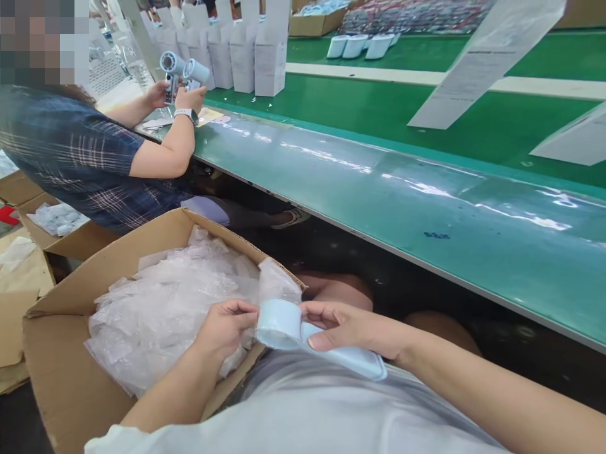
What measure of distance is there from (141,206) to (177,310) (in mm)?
441

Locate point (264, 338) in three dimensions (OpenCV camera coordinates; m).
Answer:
(-0.046, 0.190, 0.258)

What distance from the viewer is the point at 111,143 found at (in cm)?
29.1

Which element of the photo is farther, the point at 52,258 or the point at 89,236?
the point at 52,258

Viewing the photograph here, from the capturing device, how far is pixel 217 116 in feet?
1.96

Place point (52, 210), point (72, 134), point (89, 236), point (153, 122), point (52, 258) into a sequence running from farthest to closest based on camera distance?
point (52, 258) → point (52, 210) → point (89, 236) → point (153, 122) → point (72, 134)

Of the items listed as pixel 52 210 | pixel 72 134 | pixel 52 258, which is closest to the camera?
pixel 72 134

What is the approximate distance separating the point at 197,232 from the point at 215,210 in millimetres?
147

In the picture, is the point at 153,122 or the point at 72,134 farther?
the point at 153,122

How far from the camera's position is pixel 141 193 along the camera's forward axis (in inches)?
18.48

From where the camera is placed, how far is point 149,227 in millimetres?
452

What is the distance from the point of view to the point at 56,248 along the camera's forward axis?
1.981 feet

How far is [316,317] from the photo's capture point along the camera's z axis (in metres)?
0.33

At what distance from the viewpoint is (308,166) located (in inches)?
19.60

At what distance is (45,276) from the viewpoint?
2.257 feet

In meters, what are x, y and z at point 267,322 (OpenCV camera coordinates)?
(-0.044, 0.163, 0.262)

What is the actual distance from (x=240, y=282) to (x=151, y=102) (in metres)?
0.85

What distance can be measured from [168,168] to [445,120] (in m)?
0.61

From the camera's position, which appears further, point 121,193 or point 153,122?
point 153,122

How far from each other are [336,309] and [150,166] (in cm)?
52.5

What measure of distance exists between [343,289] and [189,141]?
653mm

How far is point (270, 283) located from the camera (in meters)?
0.37

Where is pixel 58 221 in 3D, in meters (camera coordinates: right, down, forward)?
(-1.439, -0.051, 0.740)
